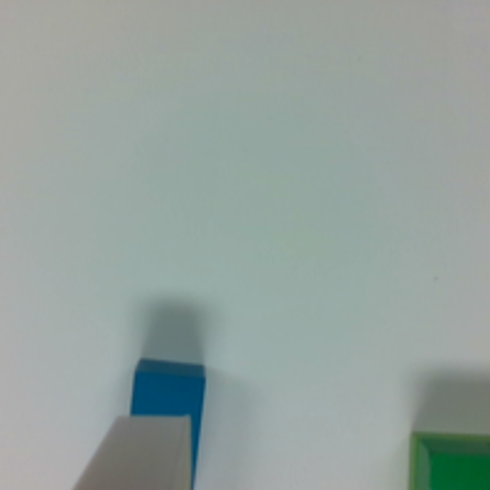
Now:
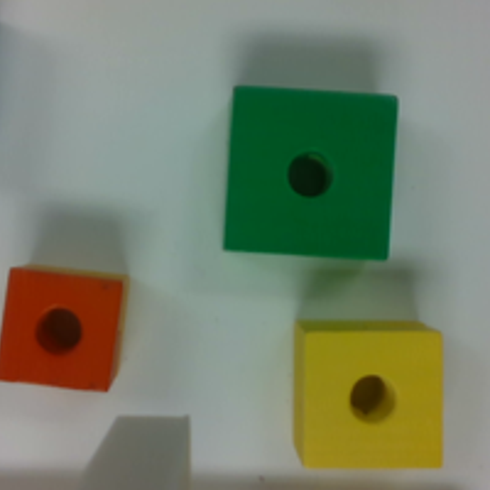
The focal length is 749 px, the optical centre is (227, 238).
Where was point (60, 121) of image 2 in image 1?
[258, 449]
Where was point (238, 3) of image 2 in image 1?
[414, 342]
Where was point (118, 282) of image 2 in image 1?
out of view
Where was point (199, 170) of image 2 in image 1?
out of view
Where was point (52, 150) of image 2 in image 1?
[252, 476]
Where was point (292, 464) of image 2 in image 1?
out of view
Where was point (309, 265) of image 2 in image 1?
out of view
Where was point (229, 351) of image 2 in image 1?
out of view
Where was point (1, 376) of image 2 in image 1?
out of view
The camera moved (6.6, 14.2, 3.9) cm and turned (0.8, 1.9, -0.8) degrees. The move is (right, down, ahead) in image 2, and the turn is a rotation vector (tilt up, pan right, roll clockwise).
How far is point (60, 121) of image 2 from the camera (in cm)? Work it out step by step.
In image 1: (258, 449)
Lens distortion: small
With the camera's turn undone = (258, 449) rotated by (-0.8, -1.9, 0.8) degrees = (230, 460)
Disparity in y = 460 - 121 = 339 px
Pixels from centre = 460 - 238 = 222 px
Depth = (focal length × move down - pixels from centre × move ahead) / disparity = (749 × 14.2 - 222 × 3.9) / 339 = (10635.8 - 865.8) / 339 = 9770 / 339 = 28.8 cm
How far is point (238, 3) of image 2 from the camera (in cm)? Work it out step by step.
In image 1: (414, 342)
Lens distortion: small
With the camera's turn undone = (414, 342) rotated by (-0.8, -1.9, 0.8) degrees = (387, 354)
Disparity in y = 354 - 3 = 351 px
Pixels from centre = 354 - 238 = 116 px
Depth = (focal length × move down - pixels from centre × move ahead) / disparity = (749 × 14.2 - 116 × 3.9) / 351 = (10635.8 - 452.4) / 351 = 10183.4 / 351 = 29.0 cm
